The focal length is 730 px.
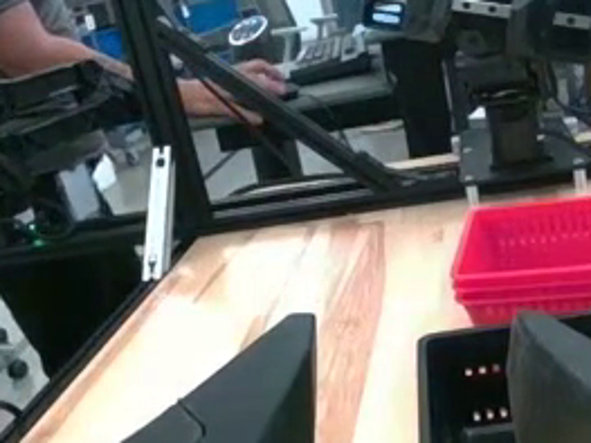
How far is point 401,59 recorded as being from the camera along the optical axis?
124.1 centimetres

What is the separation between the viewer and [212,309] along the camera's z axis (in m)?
0.634

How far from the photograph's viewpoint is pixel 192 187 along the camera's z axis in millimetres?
807

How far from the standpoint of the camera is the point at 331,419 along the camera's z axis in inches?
16.86

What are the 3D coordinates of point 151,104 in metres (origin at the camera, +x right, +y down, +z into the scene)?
(-0.142, -0.117, 0.730)

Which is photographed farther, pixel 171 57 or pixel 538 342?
pixel 171 57

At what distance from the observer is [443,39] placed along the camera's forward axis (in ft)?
1.890

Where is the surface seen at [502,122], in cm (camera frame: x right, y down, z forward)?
(21.3, -10.2, 73.0)

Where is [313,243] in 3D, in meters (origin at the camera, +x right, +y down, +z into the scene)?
(0.020, 0.023, 0.734)

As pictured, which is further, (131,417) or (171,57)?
(171,57)

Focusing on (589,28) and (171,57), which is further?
(171,57)

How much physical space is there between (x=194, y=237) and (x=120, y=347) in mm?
248

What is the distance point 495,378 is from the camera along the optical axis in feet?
1.188

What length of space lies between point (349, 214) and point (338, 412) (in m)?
0.384

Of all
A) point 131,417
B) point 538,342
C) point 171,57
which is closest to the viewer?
point 538,342

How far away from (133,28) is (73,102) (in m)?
0.193

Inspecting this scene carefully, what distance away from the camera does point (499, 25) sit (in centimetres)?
54.6

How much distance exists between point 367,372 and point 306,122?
0.356m

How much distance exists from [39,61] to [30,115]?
103 mm

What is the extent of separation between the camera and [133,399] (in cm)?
51.0

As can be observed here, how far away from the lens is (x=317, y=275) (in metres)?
0.651

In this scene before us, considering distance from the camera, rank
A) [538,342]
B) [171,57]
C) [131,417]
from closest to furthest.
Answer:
[538,342], [131,417], [171,57]

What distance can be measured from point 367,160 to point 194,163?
0.187m
